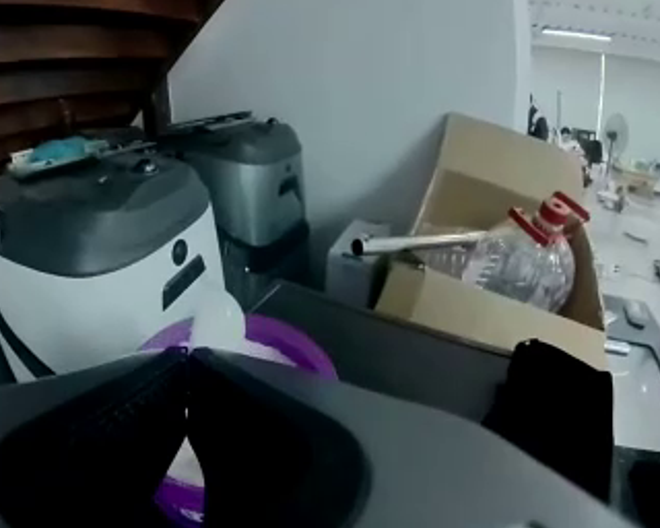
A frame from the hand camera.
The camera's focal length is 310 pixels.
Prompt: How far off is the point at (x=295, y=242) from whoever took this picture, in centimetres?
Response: Depth: 130.6 cm.

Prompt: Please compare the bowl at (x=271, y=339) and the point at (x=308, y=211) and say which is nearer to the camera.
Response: The nearer one is the bowl at (x=271, y=339).

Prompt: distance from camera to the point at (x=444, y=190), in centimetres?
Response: 116.3 cm, roughly.

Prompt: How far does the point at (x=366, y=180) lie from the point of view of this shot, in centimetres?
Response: The point at (x=366, y=180) sits about 142.6 cm away.

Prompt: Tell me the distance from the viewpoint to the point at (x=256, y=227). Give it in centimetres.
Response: It's 105.1 cm away.

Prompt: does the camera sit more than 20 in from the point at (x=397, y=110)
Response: Yes.

